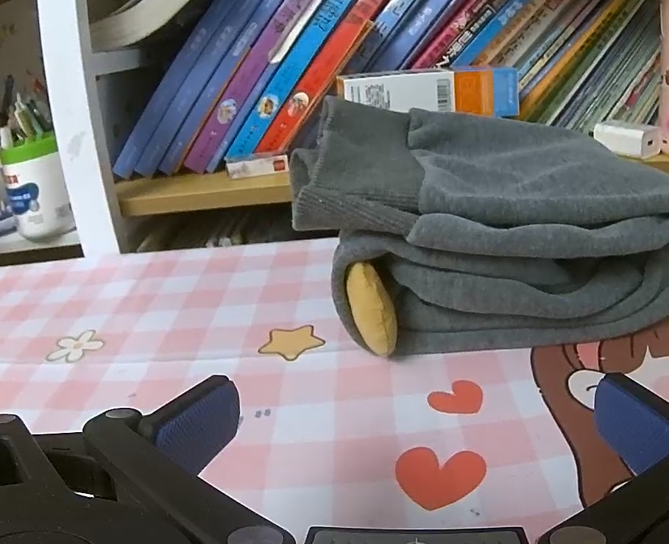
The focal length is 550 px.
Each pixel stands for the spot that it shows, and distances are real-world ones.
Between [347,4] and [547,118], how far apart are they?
209 mm

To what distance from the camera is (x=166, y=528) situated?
0.065m

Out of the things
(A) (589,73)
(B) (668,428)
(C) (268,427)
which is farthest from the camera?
(A) (589,73)

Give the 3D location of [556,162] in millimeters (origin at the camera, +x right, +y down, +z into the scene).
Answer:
(123, -61, 284)

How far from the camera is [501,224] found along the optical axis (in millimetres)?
236

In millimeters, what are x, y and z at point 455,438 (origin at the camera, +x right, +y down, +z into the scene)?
(47, 67, 210)

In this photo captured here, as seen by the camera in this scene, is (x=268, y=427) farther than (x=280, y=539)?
Yes

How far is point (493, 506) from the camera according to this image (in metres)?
0.174

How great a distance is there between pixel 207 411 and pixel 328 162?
161 millimetres

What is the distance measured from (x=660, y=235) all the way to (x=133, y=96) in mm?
476

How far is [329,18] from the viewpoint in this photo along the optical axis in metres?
0.445

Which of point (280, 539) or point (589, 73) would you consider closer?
point (280, 539)

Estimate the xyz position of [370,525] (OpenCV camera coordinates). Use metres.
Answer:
(0.010, 0.088, 0.175)

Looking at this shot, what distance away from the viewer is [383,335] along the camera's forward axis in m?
0.250

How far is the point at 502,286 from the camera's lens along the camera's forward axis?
0.784 ft

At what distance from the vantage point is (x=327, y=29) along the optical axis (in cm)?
44.9

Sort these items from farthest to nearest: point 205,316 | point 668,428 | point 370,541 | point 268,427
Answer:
point 205,316 > point 268,427 > point 668,428 > point 370,541

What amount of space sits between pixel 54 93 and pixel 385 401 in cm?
36.3

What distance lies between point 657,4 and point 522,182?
1.033ft

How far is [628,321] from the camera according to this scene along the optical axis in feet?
0.812

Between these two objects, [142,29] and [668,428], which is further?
[142,29]

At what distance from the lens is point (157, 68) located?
505 millimetres

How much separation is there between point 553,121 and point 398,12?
0.566 ft
